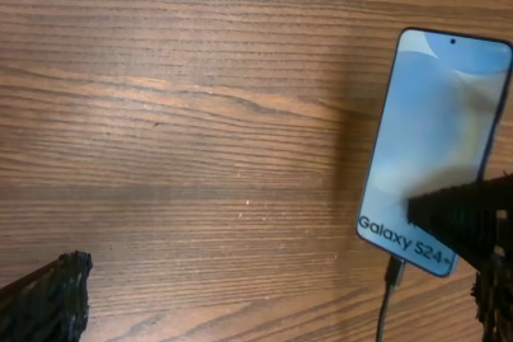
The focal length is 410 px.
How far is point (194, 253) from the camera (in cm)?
30.1
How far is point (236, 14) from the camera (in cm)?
30.6
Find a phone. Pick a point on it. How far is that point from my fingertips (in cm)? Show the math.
Where the fingertips would meet: pixel (283, 280), depth ~ 9.5 cm
Phone: pixel (452, 69), depth ~ 26.7 cm
Ahead = object depth - fingertip depth = 26.7 - 9.5 = 17.2 cm
Right of the fingertips ~ 10.8 cm
Down from the fingertips ~ -7.6 cm
Total distance = sqrt(ahead**2 + right**2 + down**2) = sqrt(17.2**2 + 10.8**2 + (-7.6)**2) = 21.7 cm
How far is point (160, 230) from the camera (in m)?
0.289
